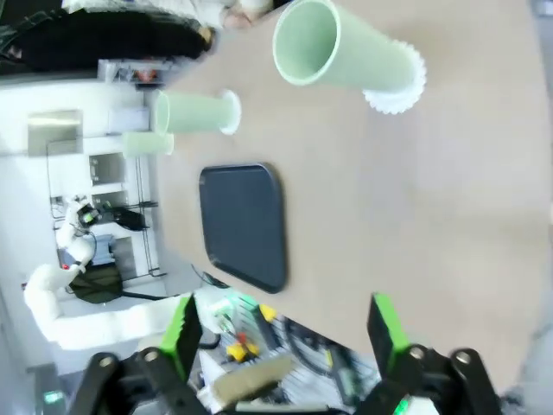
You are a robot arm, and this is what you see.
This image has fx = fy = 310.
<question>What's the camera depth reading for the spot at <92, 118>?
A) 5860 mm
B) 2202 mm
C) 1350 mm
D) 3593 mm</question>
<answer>D)</answer>
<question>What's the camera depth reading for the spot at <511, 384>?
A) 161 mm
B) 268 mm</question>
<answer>B)</answer>
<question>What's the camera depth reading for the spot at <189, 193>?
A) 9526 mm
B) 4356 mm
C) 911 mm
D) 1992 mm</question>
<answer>C)</answer>
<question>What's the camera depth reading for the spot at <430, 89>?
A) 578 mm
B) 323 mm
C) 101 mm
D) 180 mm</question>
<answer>B)</answer>
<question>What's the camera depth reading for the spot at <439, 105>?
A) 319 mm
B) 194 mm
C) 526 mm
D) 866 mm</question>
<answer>A)</answer>
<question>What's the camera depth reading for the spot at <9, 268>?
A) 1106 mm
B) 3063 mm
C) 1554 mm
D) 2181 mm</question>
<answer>B)</answer>
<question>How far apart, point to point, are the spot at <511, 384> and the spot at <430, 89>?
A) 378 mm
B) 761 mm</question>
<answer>A)</answer>
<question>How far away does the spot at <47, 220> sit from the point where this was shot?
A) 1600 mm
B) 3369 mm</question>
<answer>B)</answer>
